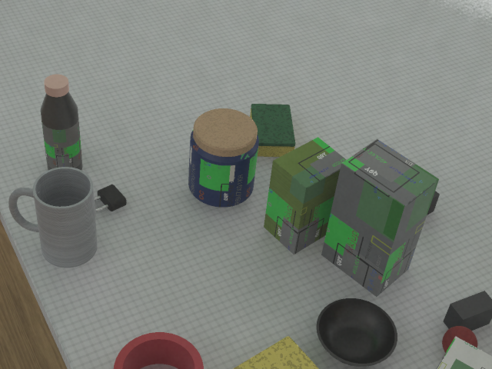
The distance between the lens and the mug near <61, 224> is 37.4 inches.
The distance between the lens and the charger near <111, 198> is 42.3 inches.
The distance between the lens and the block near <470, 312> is 37.8 inches.
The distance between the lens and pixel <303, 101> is 50.2 inches.
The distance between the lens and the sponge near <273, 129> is 46.5 inches.
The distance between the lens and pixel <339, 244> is 39.9 inches.
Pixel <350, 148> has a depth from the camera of 47.5 inches.
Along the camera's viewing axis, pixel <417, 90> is 52.0 inches out.
